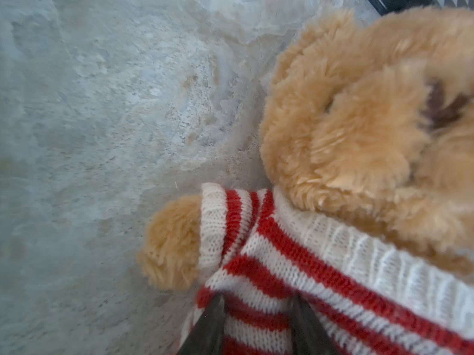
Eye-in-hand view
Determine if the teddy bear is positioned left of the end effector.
Nope.
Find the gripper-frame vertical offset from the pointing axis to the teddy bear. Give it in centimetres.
7.5 cm up.
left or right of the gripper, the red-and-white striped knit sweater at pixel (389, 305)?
Right.
